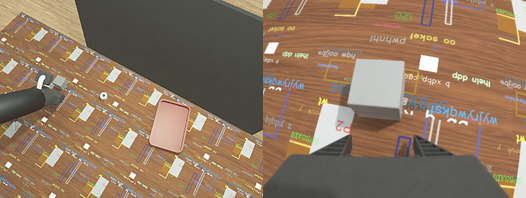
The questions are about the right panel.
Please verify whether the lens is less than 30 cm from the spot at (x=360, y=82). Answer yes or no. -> yes
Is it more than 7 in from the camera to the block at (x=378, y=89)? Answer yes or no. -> no
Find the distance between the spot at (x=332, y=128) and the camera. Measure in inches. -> 6.9 in
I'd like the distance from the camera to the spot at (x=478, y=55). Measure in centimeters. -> 19.0 cm
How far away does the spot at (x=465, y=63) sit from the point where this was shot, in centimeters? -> 18.8 cm
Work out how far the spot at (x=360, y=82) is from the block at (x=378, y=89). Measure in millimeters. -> 15 mm
